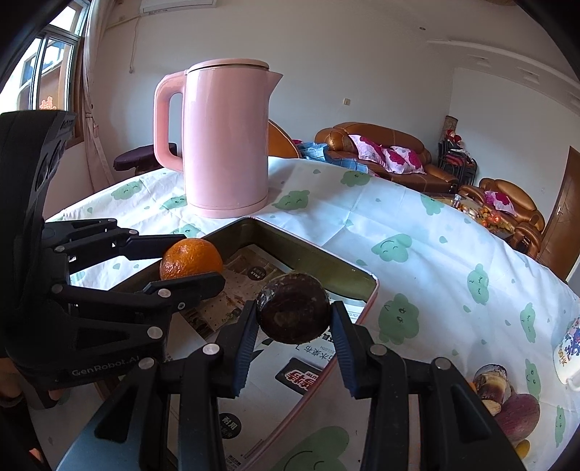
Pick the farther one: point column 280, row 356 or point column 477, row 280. point column 477, row 280
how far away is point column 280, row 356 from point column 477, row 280 0.289 m
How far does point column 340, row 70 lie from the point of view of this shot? 2.013 m
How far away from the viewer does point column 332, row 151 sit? 2.121 m
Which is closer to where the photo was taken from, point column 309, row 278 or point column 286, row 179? point column 309, row 278
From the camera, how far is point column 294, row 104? 2.118 m
